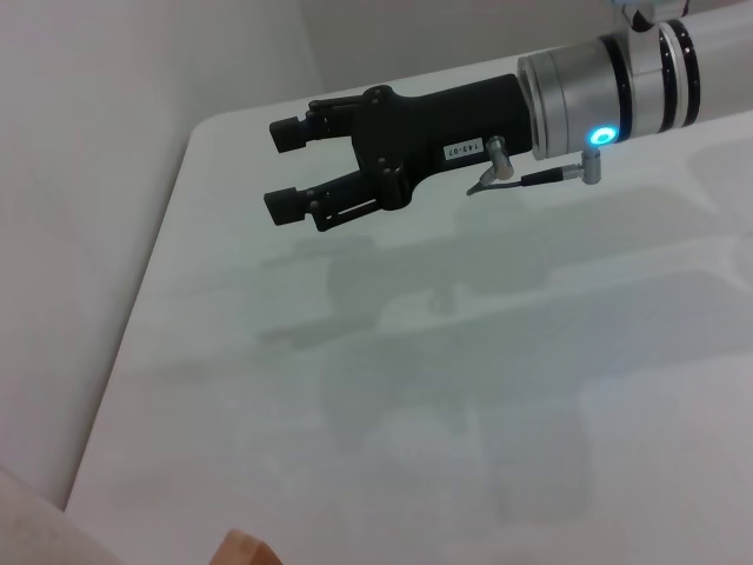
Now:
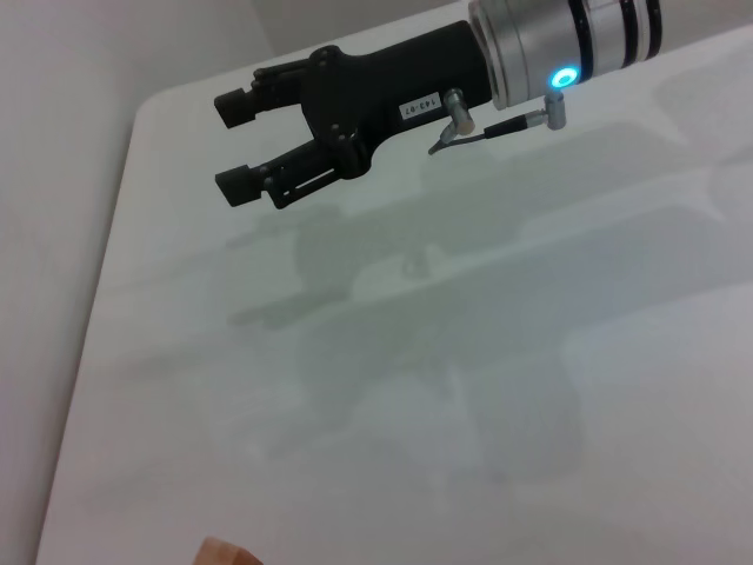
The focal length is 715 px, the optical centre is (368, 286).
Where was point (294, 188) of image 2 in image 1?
[337, 214]
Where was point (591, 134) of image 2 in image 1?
[624, 194]
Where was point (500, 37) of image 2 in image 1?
[545, 92]
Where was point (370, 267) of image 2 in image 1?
[398, 299]
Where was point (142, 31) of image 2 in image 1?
[205, 57]
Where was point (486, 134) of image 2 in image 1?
[523, 182]
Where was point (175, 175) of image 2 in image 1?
[221, 195]
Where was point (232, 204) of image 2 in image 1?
[276, 223]
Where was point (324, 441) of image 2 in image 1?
[337, 461]
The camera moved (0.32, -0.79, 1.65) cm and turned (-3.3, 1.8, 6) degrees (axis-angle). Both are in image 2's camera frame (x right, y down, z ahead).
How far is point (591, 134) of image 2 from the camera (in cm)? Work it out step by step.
Match in image 1: (624, 194)
Lens distortion: small
Corrected for the turn = (624, 194) rotated by (3.3, -1.8, -6) degrees = (588, 128)
Parallax in y = 128 - 134 = -6 px, too small to triangulate
Depth by eye ≈ 49.1 cm
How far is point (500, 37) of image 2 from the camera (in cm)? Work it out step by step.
Match in image 1: (545, 92)
Lens distortion: small
Corrected for the turn = (545, 92) rotated by (3.3, -1.8, -6) degrees = (501, 32)
Parallax in y = 32 - 37 = -5 px, too small to triangulate
Depth by eye ≈ 33.9 cm
